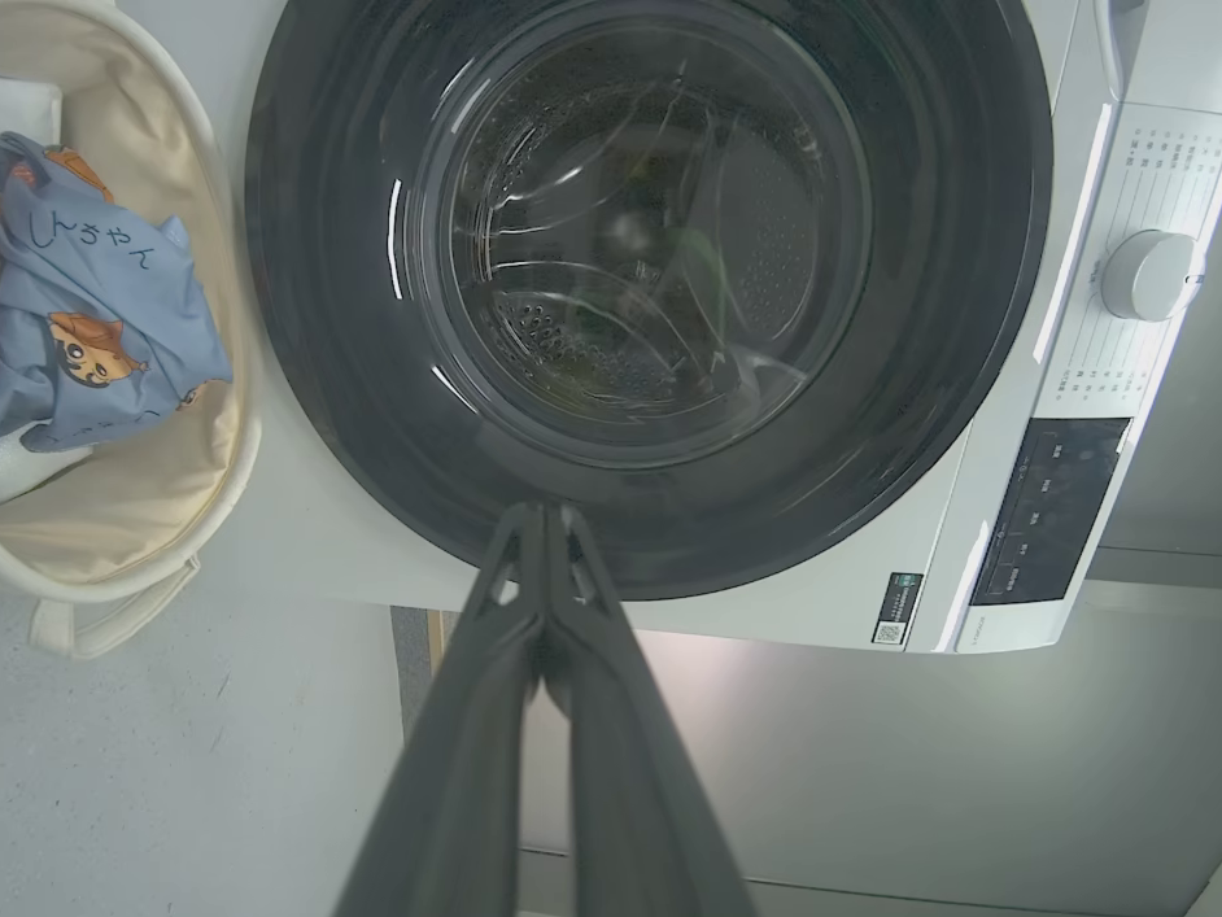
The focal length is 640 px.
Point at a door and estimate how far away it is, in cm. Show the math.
Location: (955, 258)
Endpoints: (260, 300), (1028, 300)
Size in the image = 1028 - 260 = 768 px
True size ≈ 49.2 cm
Depth = focal length · true size / size in the image = 640 · 49.2 / 768 = 41.0 cm
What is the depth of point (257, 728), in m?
0.890
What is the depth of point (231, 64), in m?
0.408
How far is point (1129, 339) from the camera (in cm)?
42.2
